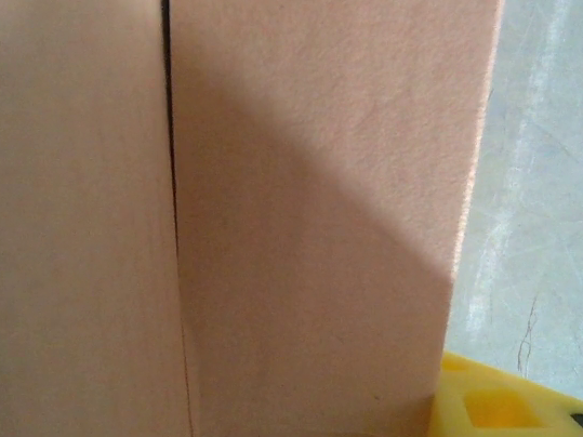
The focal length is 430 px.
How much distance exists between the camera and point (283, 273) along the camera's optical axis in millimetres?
60

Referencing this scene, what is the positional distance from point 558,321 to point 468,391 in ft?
0.415

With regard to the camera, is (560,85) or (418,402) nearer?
(418,402)

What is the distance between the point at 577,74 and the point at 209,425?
0.161 meters

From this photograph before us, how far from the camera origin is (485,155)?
0.154 meters

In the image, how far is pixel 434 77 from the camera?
0.166 ft

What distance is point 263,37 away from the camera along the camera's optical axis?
0.050 m

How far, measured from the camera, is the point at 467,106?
0.052 metres

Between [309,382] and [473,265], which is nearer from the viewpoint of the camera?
[309,382]

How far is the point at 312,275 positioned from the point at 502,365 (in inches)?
5.98

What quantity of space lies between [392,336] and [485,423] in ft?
0.077

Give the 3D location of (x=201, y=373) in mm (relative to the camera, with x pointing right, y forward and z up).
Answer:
(-14, 65, -24)

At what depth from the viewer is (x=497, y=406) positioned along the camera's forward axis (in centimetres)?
6.6

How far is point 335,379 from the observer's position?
64mm

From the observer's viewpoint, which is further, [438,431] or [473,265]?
[473,265]

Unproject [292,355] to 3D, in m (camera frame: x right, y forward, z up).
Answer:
(0.000, 0.063, -0.020)

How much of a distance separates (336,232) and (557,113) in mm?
133

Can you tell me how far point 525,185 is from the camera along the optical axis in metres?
0.155

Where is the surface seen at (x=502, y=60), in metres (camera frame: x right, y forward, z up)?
(0.074, 0.145, 0.056)

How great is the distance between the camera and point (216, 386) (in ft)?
0.216

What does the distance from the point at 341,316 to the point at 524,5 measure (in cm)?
13.8
